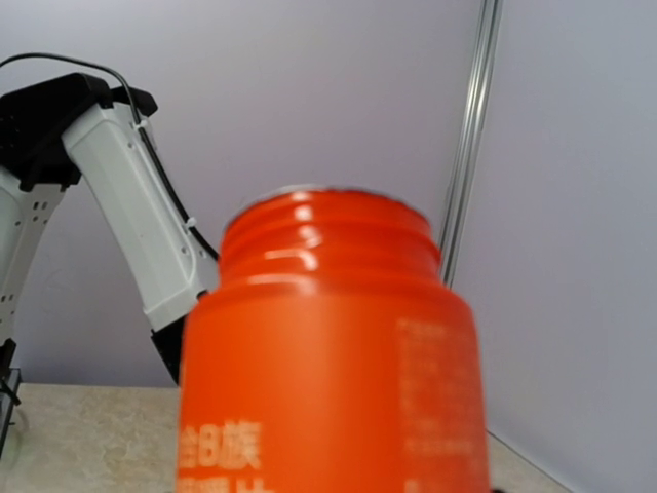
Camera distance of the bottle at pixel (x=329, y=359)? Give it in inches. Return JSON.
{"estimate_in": 2.6}
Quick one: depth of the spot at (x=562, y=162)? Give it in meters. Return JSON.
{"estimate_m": 0.780}
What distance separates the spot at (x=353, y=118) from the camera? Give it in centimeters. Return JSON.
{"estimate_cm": 88.1}
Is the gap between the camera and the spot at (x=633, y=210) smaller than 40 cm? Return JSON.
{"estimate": false}
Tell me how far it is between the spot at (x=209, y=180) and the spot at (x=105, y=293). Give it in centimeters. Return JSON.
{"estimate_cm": 23.8}
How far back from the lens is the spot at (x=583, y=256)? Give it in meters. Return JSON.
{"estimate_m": 0.726}
